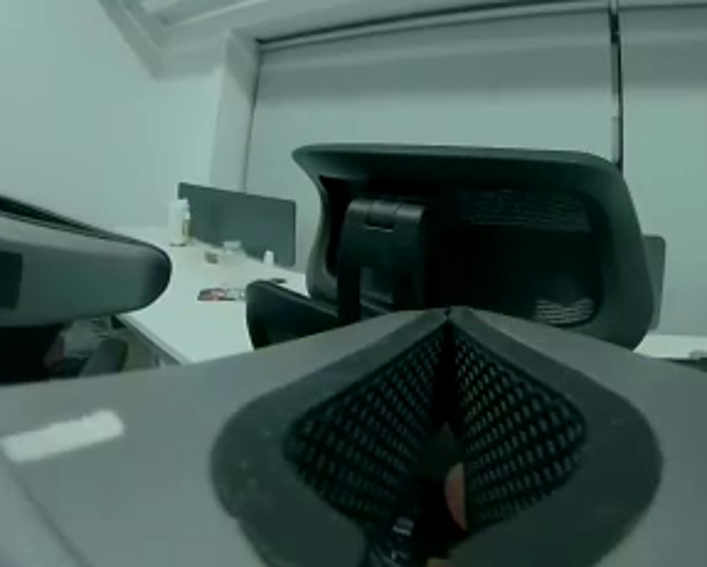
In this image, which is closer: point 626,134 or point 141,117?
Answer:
Point 626,134, by the look of it.
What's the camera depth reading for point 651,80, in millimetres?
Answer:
751 millimetres, roughly.
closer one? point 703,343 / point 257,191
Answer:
That's point 703,343.
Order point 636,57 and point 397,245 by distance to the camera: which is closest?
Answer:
It looks like point 397,245 is nearer.
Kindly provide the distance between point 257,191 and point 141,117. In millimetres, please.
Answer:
Looks like 966 millimetres.
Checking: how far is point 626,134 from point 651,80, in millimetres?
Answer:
About 193 millimetres apart.
